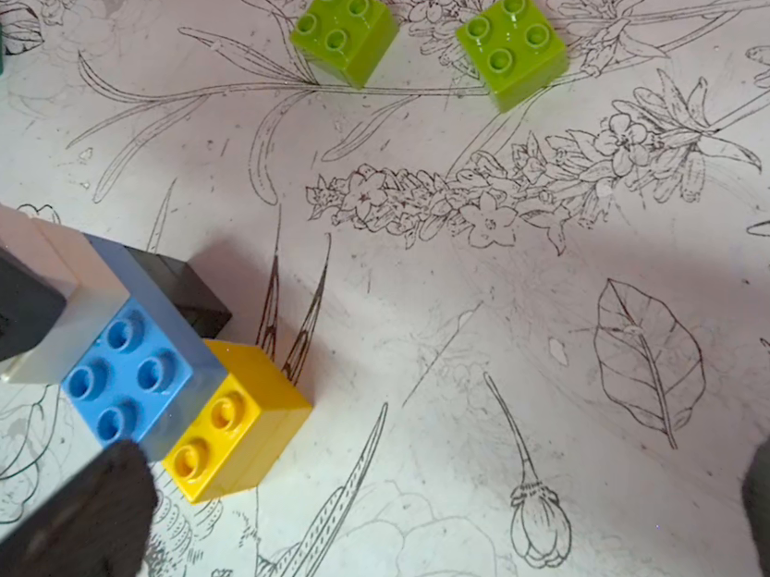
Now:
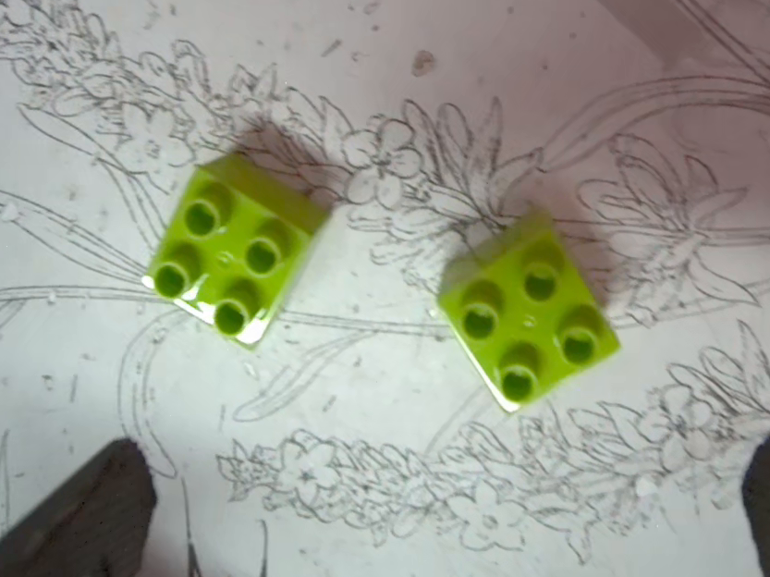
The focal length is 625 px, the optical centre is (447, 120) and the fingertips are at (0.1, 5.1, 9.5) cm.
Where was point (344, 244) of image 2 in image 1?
[405, 45]
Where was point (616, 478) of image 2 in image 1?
[581, 184]
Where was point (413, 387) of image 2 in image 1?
[441, 130]
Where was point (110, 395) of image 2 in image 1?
[246, 150]
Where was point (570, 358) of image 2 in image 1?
[532, 42]
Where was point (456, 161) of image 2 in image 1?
out of view
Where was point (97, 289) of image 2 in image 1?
[254, 84]
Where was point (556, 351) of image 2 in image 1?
[524, 43]
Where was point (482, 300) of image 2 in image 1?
[479, 26]
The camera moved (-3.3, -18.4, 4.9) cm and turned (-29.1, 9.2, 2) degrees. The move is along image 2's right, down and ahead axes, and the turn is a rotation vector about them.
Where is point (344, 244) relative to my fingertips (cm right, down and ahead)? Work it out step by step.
In image 1: (405, 45)
Lens distortion: small
Corrected for the turn = (405, 45) rotated by (29.1, -9.2, -2) degrees = (268, -338)
Parallax in y = -338 − 244 = -582 px
Pixels from centre = -338 − 120 = -458 px
Depth = (focal length × move down − pixels from centre × move ahead) / parallax = (625 × (-18.4) − (-458) × 4.9) / (-582) = (-11500 − (-2244.2)) / (-582) = -9255.8 / (-582) = 15.9 cm
Right of the camera ≈ -2.6 cm
Down from the camera ≈ 3.0 cm
Offset = (right, down, depth) − fingertips = (-2.6, 3.0, 15.9) − (0.1, 5.1, 9.5) = (-2.7, -2.1, 6.4) cm
If I closed now, would that point be between the fingertips? no
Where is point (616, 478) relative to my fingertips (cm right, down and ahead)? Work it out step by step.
In image 1: (581, 184)
Lens distortion: small
Corrected for the turn = (581, 184) rotated by (29.1, -9.2, -2) degrees = (480, -150)
Parallax in y = -150 − 478 = -628 px
Pixels from centre = -150 − 120 = -270 px
Depth = (focal length × move down − pixels from centre × move ahead) / parallax = (625 × (-18.4) − (-270) × 4.9) / (-628) = (-11500 − (-1323)) / (-628) = -10177 / (-628) = 16.2 cm
Right of the camera ≈ 4.4 cm
Down from the camera ≈ 8.7 cm
Offset = (right, down, depth) − fingertips = (4.4, 8.7, 16.2) − (0.1, 5.1, 9.5) = (4.3, 3.6, 6.7) cm
If I closed now, would that point be between the fingertips? no
